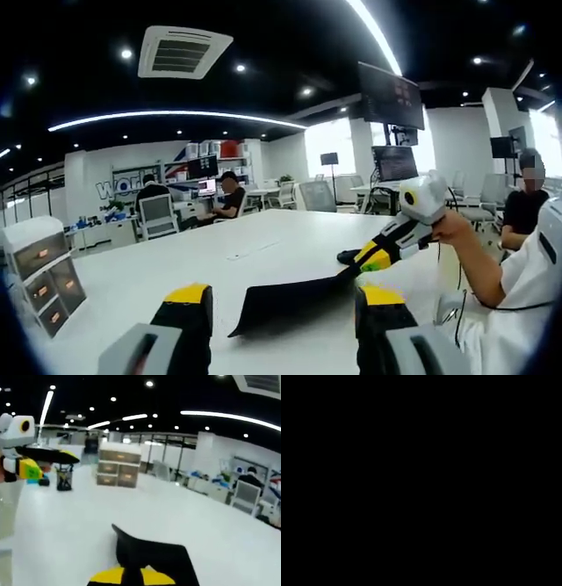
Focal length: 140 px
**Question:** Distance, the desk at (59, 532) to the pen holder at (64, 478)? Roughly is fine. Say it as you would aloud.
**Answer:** Thirty-seven centimetres

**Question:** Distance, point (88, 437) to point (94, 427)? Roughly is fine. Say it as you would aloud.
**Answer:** Sixty-three centimetres

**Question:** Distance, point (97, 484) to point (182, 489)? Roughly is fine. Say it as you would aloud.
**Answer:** Sixty-four centimetres

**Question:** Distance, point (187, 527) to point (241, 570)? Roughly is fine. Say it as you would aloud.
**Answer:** Twenty-three centimetres

